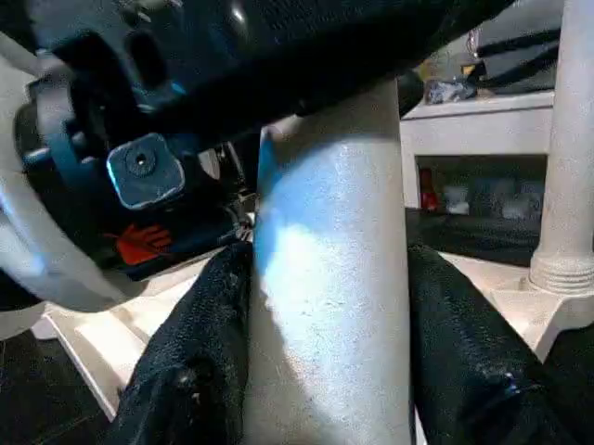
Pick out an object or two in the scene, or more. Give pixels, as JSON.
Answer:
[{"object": "leg", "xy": [572, 139]}]

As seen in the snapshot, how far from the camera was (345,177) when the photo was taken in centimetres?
8.6

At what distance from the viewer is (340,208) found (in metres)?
0.084

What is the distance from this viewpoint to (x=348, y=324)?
78mm

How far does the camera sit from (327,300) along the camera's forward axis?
7.9 centimetres

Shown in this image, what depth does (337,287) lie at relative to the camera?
8.0 centimetres

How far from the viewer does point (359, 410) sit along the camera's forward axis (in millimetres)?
75

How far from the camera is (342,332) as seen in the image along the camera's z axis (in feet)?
0.253
